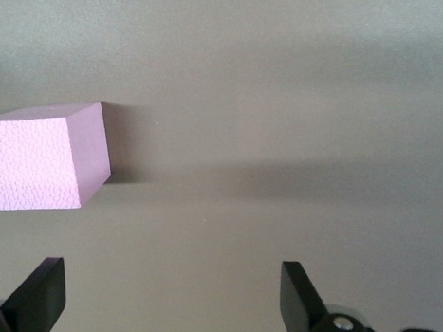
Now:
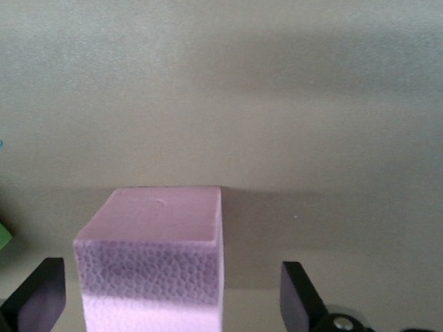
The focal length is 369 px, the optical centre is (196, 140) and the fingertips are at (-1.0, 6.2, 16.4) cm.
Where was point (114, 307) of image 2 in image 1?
[6, 171]
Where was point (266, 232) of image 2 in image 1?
[139, 137]
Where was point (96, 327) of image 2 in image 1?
out of view
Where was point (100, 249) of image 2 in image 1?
out of view
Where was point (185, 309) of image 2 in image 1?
[52, 169]
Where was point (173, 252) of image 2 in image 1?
[40, 127]
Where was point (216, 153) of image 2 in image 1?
[97, 77]
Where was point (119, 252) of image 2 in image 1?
[6, 129]
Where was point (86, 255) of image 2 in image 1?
out of view
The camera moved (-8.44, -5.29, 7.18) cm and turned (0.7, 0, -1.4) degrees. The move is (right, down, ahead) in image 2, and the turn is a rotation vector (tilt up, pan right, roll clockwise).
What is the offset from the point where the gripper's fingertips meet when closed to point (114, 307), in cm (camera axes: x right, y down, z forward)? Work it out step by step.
Match in image 1: (6, 171)
Lens distortion: small
With the camera's turn undone = (6, 171) rotated by (-0.7, 0, 1.4) degrees = (5, 171)
Shift in y = 171 - 307 = -136 px
Pixels from centre = 171 - 140 = 31 px
Depth = (focal length · move down - pixels from centre · move ahead) / shift = (369 · (-5.29) - 31 · 7.18) / (-136) = (-1952.01 - 222.58) / (-136) = -2174.59 / (-136) = 16.0 cm
Right of the camera = (x - centre x) · depth / focal length = (114 - 196) · 16.0 / 369 = -3.6 cm
Down from the camera = (y - centre y) · depth / focal length = (307 - 140) · 16.0 / 369 = 7.2 cm
From the fingertips = (right, down, depth) - fingertips = (-3.6, 7.2, 16.0) - (-1.0, 6.2, 16.4) = (-2.6, 1.0, -0.4) cm
Would closing now pinch that exact spot? maybe
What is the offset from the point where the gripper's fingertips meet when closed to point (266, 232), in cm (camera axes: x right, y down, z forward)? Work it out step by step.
Match in image 1: (139, 137)
Lens distortion: small
With the camera's turn undone = (139, 137) rotated by (-0.7, 0, 1.4) degrees = (139, 140)
Shift in x = 139 - 266 = -127 px
Pixels from centre = 139 - 196 = -57 px
Depth = (focal length · move right - pixels from centre · move ahead) / shift = (369 · (-8.44) - (-57) · 7.18) / (-127) = (-3114.36 - (-409.26)) / (-127) = -2705.1 / (-127) = 21.3 cm
Right of the camera = (x - centre x) · depth / focal length = (266 - 196) · 21.3 / 369 = 4.0 cm
Down from the camera = (y - centre y) · depth / focal length = (232 - 140) · 21.3 / 369 = 5.3 cm
From the fingertips = (right, down, depth) - fingertips = (4.0, 5.3, 21.3) - (-1.0, 6.2, 16.4) = (5.0, -0.9, 4.9) cm
Would closing now pinch that exact spot? no
